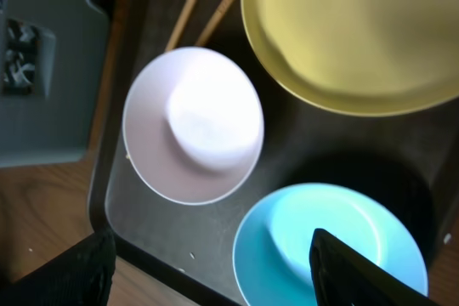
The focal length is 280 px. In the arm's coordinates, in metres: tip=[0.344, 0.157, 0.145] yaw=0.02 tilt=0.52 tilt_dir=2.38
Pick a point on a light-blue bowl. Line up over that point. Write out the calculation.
Light-blue bowl: pixel (271, 286)
Going straight down, the gripper lands at: (277, 180)
Gap right in the picture ≈ 0.000 m
Gap up in the picture ≈ -0.084 m
Picture right, in the arm's axes = (cos(yaw), sin(yaw)) = (cos(0.02), sin(0.02)) = (1.000, 0.020)
Picture up, in the arm's axes = (-sin(yaw), cos(yaw)) = (-0.020, 1.000)
Move = gap right × picture right + gap up × picture up = 0.000 × (1.000, 0.020) + (-0.084) × (-0.020, 1.000) = (0.002, -0.084) m
New position = tip + move = (0.344, 0.157) + (0.002, -0.084) = (0.346, 0.073) m
Length of the move = √(0.002² + (-0.084)²) = 0.084 m
Lined up to begin with (within 0.02 m)? 0.084 ≥ 0.02, so no
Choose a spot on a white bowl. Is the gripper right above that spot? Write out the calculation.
White bowl: pixel (193, 126)
Going straight down, the gripper lands at: (277, 180)
Gap right in the picture ≈ -0.078 m
Gap up in the picture ≈ 0.047 m
Picture right, in the arm's axes = (cos(yaw), sin(yaw)) = (cos(0.02), sin(0.02)) = (1.000, 0.020)
Picture up, in the arm's axes = (-sin(yaw), cos(yaw)) = (-0.020, 1.000)
Move = gap right × picture right + gap up × picture up = -0.078 × (1.000, 0.020) + 0.047 × (-0.020, 1.000) = (-0.079, 0.045) m
New position = tip + move = (0.344, 0.157) + (-0.079, 0.045) = (0.265, 0.202) m
Length of the move = √((-0.079)² + 0.045²) = 0.091 m
Lined up (within 0.02 m)? 0.091 ≥ 0.02, so no
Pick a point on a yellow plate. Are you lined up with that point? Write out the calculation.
Yellow plate: pixel (358, 105)
Going straight down, the gripper lands at: (277, 180)
Gap right in the picture ≈ 0.058 m
Gap up in the picture ≈ 0.061 m
Picture right, in the arm's axes = (cos(yaw), sin(yaw)) = (cos(0.02), sin(0.02)) = (1.000, 0.020)
Picture up, in the arm's axes = (-sin(yaw), cos(yaw)) = (-0.020, 1.000)
Move = gap right × picture right + gap up × picture up = 0.058 × (1.000, 0.020) + 0.061 × (-0.020, 1.000) = (0.057, 0.062) m
New position = tip + move = (0.344, 0.157) + (0.057, 0.062) = (0.401, 0.219) m
Length of the move = √(0.057² + 0.062²) = 0.084 m
Lined up (within 0.02 m)? 0.084 ≥ 0.02, so no
